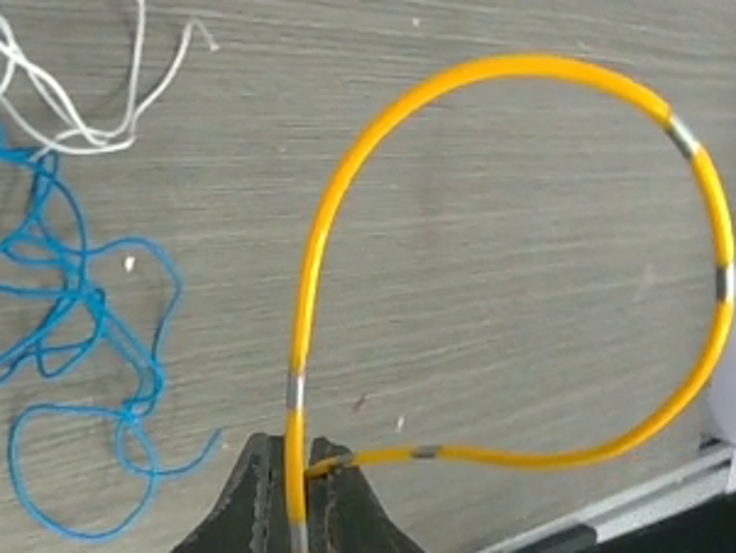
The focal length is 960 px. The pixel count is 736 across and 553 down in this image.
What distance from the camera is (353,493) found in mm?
113

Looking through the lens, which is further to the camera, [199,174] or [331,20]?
[331,20]

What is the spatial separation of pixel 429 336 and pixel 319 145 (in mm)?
127

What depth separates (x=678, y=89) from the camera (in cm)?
60.9

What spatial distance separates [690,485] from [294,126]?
508mm

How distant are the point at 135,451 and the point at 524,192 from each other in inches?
10.00

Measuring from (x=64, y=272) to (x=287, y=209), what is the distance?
0.339 feet

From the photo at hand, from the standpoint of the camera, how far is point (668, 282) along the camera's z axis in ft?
2.15

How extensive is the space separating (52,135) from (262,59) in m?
0.09

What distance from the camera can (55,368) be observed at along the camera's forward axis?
34.2 centimetres

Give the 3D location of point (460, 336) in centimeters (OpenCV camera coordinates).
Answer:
(4.8, 3.2, 50.6)

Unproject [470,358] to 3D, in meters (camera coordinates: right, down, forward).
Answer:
(0.055, 0.044, 0.518)

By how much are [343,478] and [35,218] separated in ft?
0.78

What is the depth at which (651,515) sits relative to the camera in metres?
0.72

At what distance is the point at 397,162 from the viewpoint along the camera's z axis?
446 millimetres

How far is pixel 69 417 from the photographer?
13.77 inches

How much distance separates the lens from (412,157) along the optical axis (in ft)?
1.48

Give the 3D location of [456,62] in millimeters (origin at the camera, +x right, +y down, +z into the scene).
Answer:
(41, -100, 460)

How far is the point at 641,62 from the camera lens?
1.879ft

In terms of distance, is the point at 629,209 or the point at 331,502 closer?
the point at 331,502

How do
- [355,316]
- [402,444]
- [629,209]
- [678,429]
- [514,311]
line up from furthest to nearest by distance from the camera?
[678,429], [629,209], [514,311], [402,444], [355,316]

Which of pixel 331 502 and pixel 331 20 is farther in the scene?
pixel 331 20

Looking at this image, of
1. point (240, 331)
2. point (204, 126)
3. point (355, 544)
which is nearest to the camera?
point (355, 544)
